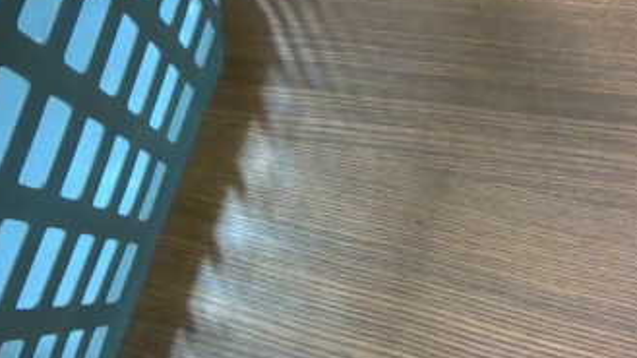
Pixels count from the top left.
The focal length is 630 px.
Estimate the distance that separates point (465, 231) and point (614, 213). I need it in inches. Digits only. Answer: 2.6
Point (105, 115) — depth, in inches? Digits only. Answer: 8.3
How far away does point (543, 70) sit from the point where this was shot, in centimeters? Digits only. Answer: 30.1
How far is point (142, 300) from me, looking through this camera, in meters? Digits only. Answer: 0.316
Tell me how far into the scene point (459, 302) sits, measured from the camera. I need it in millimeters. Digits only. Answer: 286
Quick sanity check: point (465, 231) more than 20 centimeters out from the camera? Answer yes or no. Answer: yes
